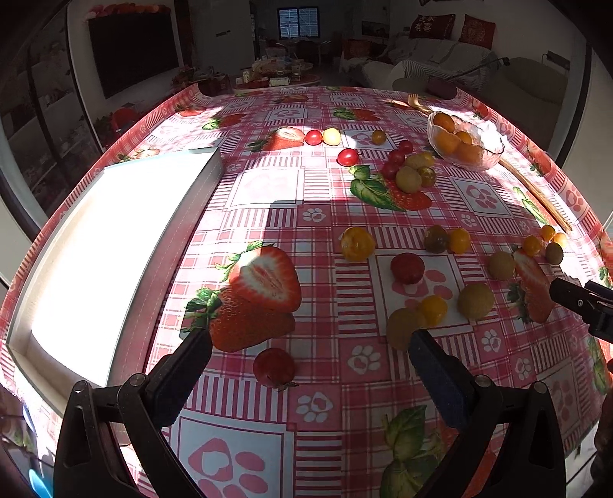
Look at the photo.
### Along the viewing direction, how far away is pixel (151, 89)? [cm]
184.7 cm

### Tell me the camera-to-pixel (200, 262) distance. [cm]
17.2 cm

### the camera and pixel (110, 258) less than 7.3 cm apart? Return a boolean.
false

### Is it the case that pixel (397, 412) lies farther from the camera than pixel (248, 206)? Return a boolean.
false

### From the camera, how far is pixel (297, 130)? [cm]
31.7 cm

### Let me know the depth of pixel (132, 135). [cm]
29.5 cm

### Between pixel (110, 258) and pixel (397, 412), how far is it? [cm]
26.6 cm

